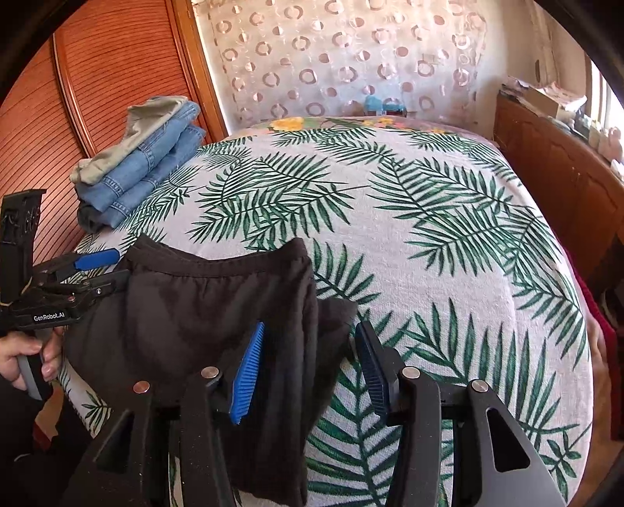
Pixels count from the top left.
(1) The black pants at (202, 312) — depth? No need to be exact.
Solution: about 151 millimeters
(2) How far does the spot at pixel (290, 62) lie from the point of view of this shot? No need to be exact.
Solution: about 1444 millimeters
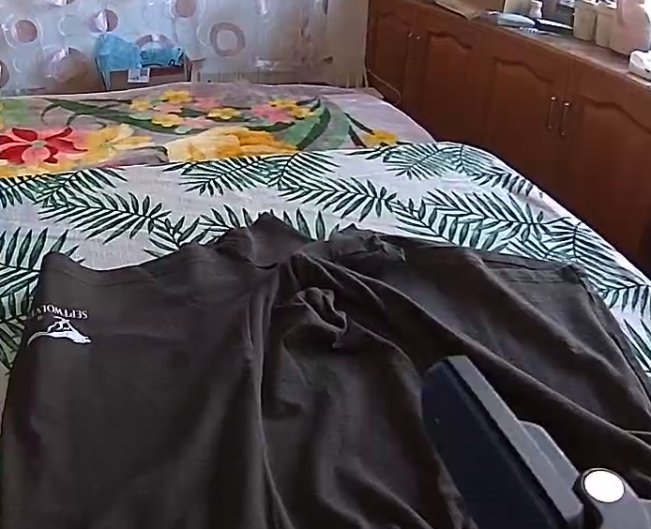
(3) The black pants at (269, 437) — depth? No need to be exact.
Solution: about 279 millimeters
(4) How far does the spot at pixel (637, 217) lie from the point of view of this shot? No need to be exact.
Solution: about 1394 millimeters
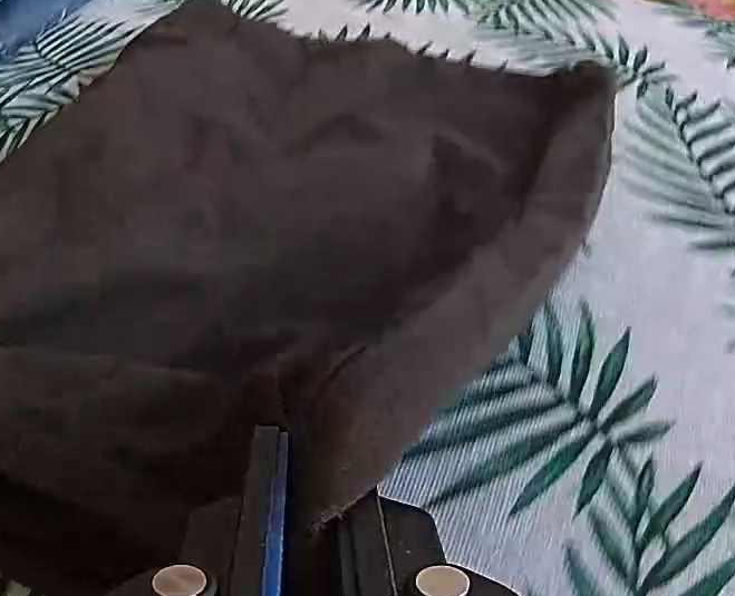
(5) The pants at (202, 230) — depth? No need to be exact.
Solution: about 223 millimeters
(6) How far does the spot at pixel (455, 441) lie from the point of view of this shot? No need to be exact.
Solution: about 176 millimeters
